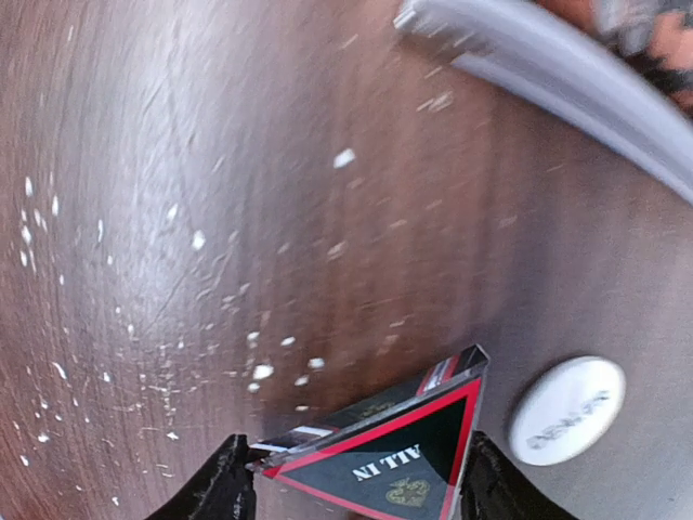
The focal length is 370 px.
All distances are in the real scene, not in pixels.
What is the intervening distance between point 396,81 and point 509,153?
34mm

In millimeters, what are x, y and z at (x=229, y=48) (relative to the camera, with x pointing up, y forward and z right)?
(51, 76, -30)

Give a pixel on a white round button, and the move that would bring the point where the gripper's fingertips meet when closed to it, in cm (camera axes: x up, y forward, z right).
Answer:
[567,410], offset (0.1, 1.3, 7.4)

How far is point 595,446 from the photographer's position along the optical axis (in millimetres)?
117

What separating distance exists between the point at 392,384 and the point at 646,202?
0.100m

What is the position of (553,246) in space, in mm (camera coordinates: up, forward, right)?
(3, 93, 57)

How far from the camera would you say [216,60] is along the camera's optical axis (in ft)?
0.250

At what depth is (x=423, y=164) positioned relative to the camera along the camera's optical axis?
86 mm

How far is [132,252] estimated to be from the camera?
0.087 m

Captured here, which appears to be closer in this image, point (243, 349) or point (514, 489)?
point (514, 489)

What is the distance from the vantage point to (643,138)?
6.8 cm

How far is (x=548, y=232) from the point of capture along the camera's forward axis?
9.2 centimetres

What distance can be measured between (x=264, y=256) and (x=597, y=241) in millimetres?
95

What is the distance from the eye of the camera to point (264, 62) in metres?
0.077

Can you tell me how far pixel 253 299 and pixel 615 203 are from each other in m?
0.109

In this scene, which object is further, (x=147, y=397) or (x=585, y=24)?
(x=147, y=397)

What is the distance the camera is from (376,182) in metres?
0.086
